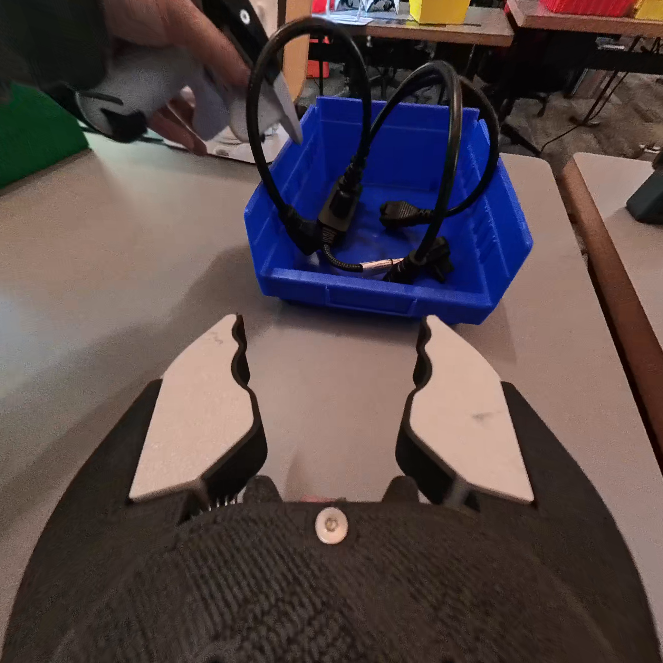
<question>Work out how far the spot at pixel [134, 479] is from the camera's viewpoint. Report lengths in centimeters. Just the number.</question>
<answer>6.1</answer>
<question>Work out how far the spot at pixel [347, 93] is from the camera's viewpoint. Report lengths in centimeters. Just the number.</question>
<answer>268.4</answer>
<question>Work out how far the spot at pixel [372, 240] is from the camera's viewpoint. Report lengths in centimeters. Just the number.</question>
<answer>35.7</answer>
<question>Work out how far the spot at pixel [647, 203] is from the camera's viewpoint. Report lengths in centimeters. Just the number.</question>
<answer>35.3</answer>
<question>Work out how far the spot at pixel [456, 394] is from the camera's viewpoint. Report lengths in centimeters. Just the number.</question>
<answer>8.2</answer>
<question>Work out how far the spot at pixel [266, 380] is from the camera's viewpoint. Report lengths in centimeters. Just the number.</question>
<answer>24.2</answer>
